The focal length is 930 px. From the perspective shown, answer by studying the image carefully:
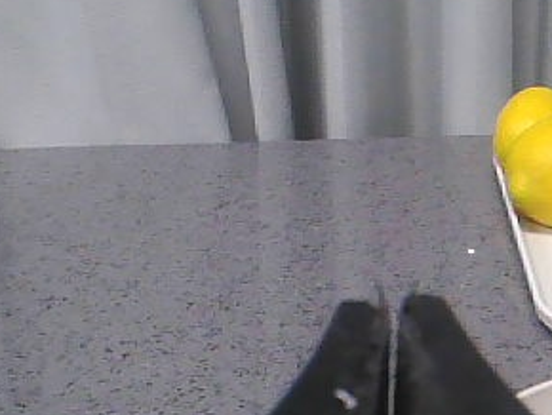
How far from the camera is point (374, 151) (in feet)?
2.31

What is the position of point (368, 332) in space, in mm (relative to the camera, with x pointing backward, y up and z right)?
(-108, -14, 11)

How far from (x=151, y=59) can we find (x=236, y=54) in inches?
2.67

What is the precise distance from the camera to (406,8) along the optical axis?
737 mm

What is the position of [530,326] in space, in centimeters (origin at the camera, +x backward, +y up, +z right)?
(-45.1, -5.8, 12.4)

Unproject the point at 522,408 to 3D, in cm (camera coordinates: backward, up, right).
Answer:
(-8.8, -1.9, 2.3)

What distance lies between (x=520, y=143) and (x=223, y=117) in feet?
0.98

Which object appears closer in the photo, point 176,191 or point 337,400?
point 337,400

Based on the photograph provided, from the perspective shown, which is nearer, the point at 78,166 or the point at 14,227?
the point at 14,227

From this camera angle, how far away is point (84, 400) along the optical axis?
0.44 m

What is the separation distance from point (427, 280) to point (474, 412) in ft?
1.39

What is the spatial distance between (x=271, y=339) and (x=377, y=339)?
0.36 metres

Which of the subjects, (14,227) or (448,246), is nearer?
(448,246)

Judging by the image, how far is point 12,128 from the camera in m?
0.80

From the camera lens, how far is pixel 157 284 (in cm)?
53.8

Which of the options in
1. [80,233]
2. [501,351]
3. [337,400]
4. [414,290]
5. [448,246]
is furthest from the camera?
[80,233]

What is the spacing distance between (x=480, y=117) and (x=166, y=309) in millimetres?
332

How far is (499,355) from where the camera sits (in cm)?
43.2

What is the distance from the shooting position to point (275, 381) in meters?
0.43

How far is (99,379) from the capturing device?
0.45 meters

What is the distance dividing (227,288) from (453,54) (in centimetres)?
30.2

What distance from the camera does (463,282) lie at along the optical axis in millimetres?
497

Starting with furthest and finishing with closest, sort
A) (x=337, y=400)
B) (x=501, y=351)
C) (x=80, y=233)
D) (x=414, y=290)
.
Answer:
(x=80, y=233)
(x=414, y=290)
(x=501, y=351)
(x=337, y=400)
